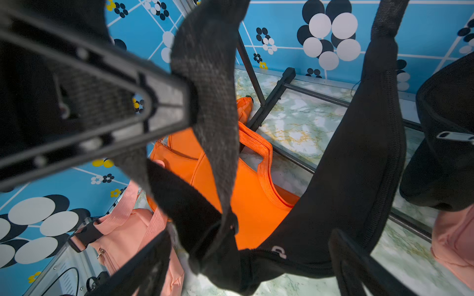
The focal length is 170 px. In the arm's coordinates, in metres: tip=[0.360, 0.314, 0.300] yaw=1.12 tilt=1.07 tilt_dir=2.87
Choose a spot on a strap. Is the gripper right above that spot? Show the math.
Strap: pixel (252, 140)
Going straight down, the gripper lands at: (247, 239)
Gap right in the image ≈ -0.059 m, after correcting for the viewing angle (in raw pixels, the point is right of the landing spot)
Gap up in the image ≈ 0.230 m
Image right, in the arm's axes = (cos(yaw), sin(yaw)) = (cos(1.12), sin(1.12)) = (0.436, 0.900)
Image up, in the arm's axes = (-sin(yaw), cos(yaw)) = (-0.900, 0.436)
Move = gap right * image right + gap up * image up = -0.059 * (0.436, 0.900) + 0.230 * (-0.900, 0.436) = (-0.233, 0.047) m
Goal = tip + move = (0.360, 0.314) + (-0.233, 0.047) = (0.127, 0.361) m
Distance to move = sqrt((-0.233)^2 + 0.047^2) = 0.238 m
Lined up (within 0.02 m)? 0.238 >= 0.02, so no
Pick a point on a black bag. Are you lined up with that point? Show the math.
Black bag: pixel (437, 153)
Going straight down, the gripper lands at: (247, 239)
Gap right in the image ≈ 0.215 m
Gap up in the image ≈ 0.104 m
Image right, in the arm's axes = (cos(yaw), sin(yaw)) = (cos(1.12), sin(1.12)) = (0.436, 0.900)
Image up, in the arm's axes = (-sin(yaw), cos(yaw)) = (-0.900, 0.436)
Move = gap right * image right + gap up * image up = 0.215 * (0.436, 0.900) + 0.104 * (-0.900, 0.436) = (0.000, 0.239) m
Goal = tip + move = (0.360, 0.314) + (0.000, 0.239) = (0.360, 0.553) m
Distance to move = sqrt(0.000^2 + 0.239^2) = 0.239 m
Lined up (within 0.02 m)? 0.239 >= 0.02, so no
